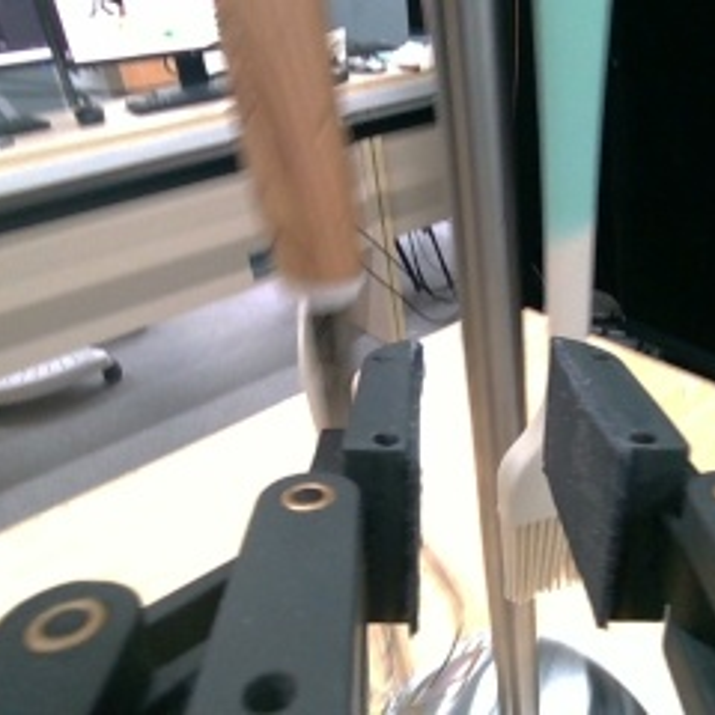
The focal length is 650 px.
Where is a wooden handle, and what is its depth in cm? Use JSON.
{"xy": [284, 37], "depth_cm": 10.4}
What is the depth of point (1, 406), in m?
1.825
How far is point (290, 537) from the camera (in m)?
0.064
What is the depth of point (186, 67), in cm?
166.6
